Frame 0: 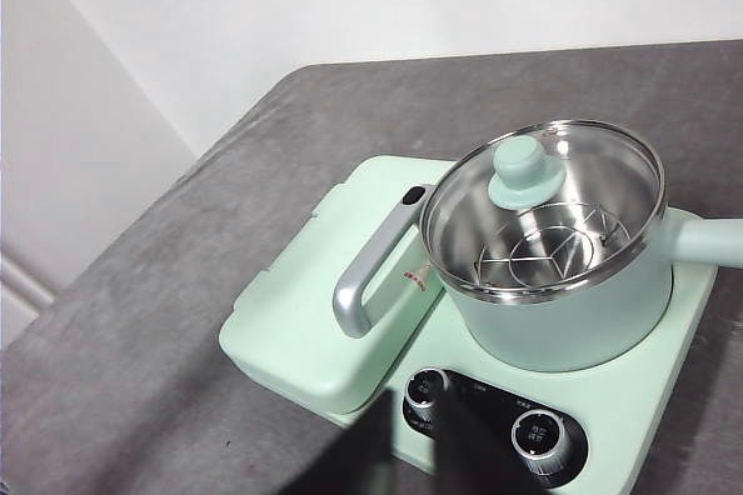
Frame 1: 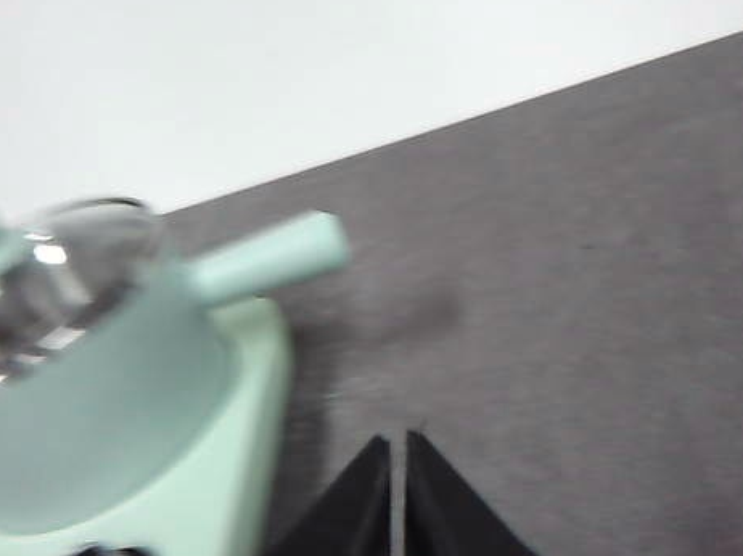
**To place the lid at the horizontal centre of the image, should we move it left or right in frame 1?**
right

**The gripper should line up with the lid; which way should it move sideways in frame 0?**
right

